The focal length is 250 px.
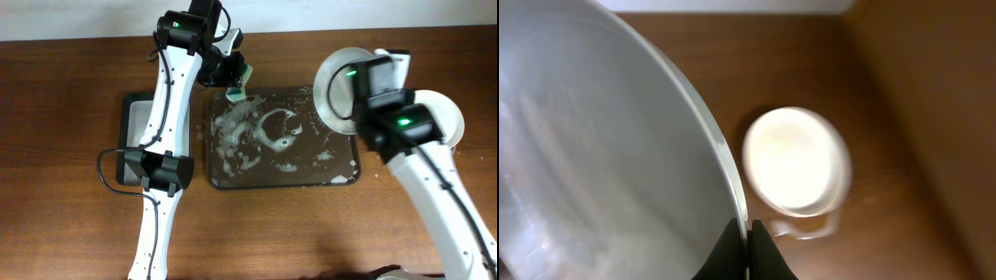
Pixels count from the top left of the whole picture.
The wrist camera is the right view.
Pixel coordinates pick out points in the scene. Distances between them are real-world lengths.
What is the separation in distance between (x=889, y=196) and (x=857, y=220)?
0.344 feet

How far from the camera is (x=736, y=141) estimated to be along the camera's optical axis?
42.6 cm

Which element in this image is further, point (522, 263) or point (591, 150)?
point (522, 263)

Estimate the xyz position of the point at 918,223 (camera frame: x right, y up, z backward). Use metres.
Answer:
(0.341, -0.166, -0.492)

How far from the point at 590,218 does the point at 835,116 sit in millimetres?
491

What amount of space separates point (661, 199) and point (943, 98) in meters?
0.608

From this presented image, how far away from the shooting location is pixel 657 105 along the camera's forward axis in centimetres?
9.9

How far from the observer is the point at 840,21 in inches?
26.75

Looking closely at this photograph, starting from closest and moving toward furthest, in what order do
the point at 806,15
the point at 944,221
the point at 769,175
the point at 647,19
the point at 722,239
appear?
the point at 722,239 → the point at 769,175 → the point at 647,19 → the point at 944,221 → the point at 806,15

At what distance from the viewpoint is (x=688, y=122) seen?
97mm

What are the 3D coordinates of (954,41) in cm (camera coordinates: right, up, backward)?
(40.2, 18.9, -48.0)

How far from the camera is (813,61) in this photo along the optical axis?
1.888ft

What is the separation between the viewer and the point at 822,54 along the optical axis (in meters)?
0.595

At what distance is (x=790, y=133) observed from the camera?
46.1cm

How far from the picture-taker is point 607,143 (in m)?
0.113

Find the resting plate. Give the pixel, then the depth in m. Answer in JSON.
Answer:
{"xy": [631, 148], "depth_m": 0.110}

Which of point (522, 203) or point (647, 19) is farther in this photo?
point (647, 19)

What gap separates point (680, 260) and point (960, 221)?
2.101 feet
